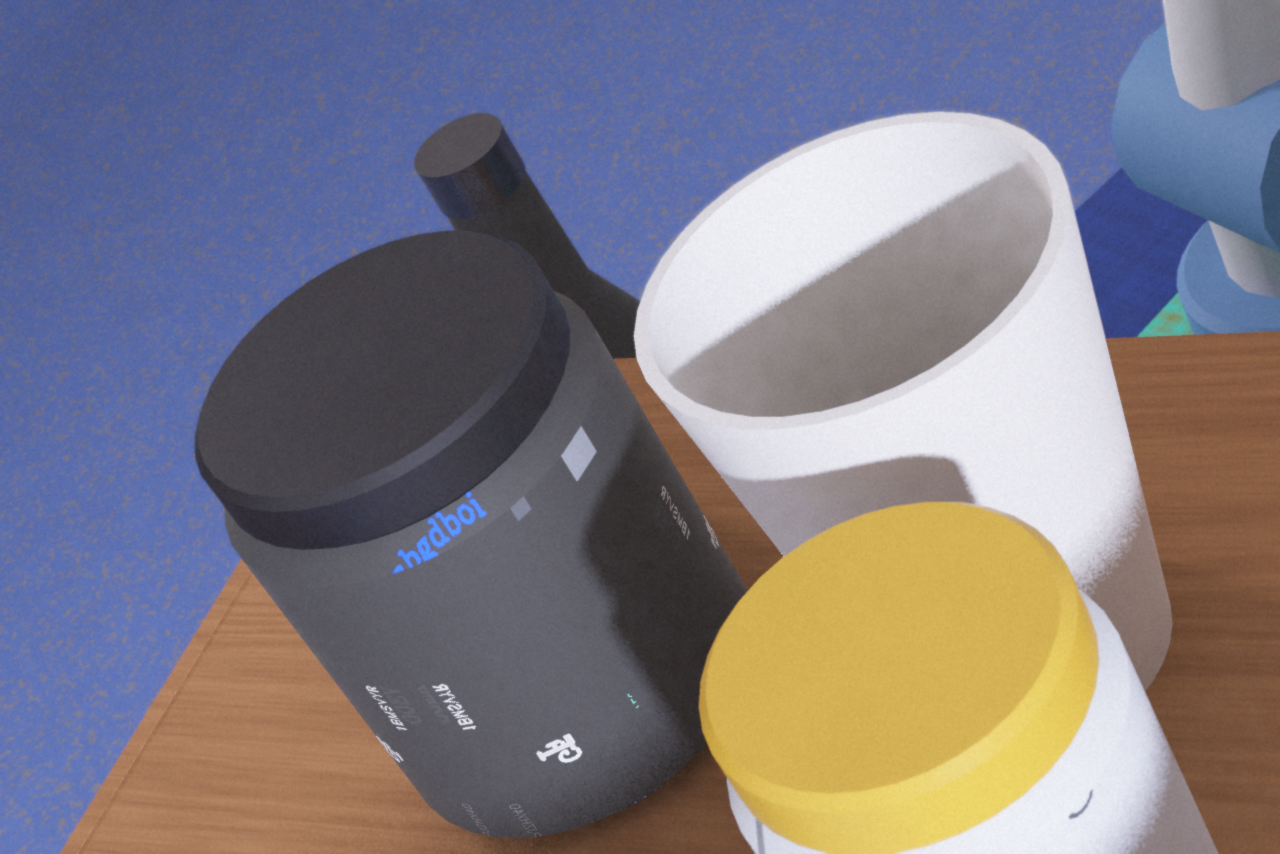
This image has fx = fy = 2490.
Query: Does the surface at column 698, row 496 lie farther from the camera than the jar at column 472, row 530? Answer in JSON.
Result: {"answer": true}
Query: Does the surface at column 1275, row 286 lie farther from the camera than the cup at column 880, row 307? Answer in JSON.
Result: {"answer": true}
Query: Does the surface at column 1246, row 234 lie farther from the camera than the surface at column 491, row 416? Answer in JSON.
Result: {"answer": true}
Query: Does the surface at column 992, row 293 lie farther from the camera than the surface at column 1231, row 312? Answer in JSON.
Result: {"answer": false}
